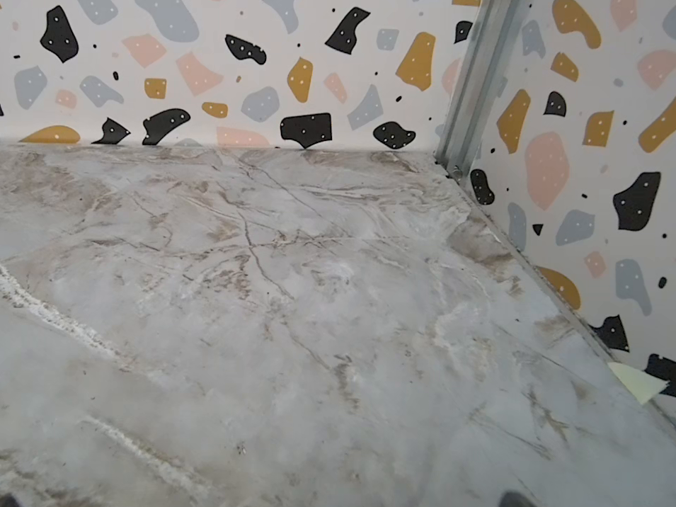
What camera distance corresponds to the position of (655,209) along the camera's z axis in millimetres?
371

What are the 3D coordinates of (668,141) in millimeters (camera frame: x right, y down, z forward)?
(216, -70, 361)

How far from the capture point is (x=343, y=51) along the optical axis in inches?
18.83

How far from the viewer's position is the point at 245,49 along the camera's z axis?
0.449m

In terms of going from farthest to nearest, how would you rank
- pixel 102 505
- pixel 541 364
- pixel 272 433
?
1. pixel 541 364
2. pixel 272 433
3. pixel 102 505

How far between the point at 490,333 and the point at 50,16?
0.429 m

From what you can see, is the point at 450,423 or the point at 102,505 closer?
the point at 102,505

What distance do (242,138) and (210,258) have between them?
213 millimetres

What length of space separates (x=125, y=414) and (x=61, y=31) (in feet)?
1.143

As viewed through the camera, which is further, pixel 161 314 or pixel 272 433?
pixel 161 314

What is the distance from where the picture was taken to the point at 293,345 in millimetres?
274

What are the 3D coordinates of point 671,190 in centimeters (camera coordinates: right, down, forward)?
(21.7, -4.0, 36.0)

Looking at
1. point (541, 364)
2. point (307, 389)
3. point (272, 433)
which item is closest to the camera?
point (272, 433)

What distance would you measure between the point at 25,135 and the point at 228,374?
0.353m

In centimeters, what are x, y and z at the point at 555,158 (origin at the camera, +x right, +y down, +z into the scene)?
(18.3, -7.8, 45.2)

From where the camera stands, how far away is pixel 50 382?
0.720ft

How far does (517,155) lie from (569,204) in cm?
7.8

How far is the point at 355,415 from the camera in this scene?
247 mm

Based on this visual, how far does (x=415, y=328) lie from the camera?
306mm

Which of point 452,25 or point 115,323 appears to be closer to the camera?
point 115,323

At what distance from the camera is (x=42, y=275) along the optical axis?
27.3 centimetres

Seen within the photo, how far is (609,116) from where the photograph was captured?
40.1 cm

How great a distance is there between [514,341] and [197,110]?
34.6cm
